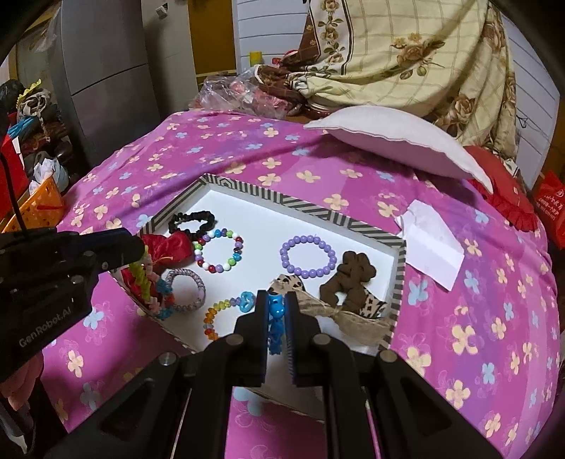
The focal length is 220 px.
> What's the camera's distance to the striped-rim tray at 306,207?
~11.5 inches
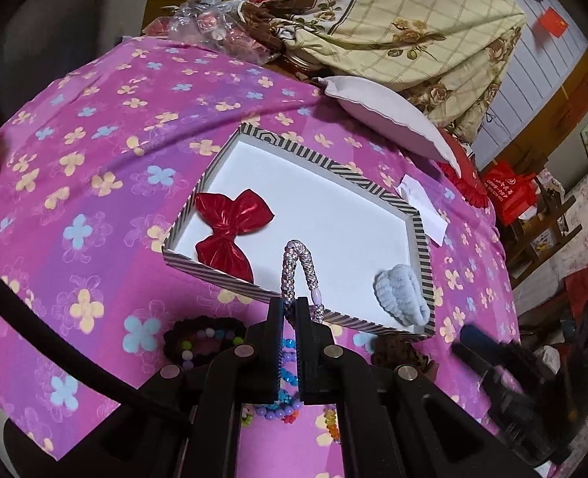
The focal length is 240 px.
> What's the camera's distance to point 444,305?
~13.4 inches
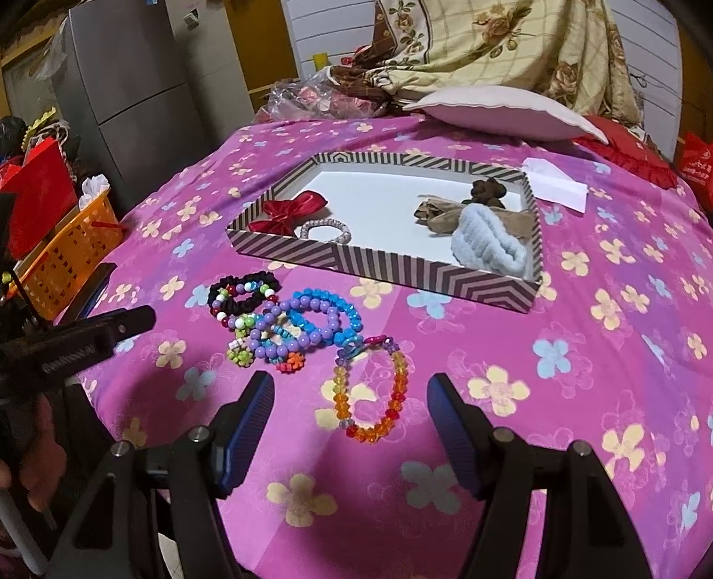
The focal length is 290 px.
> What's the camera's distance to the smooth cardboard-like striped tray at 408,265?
~9.2 inches
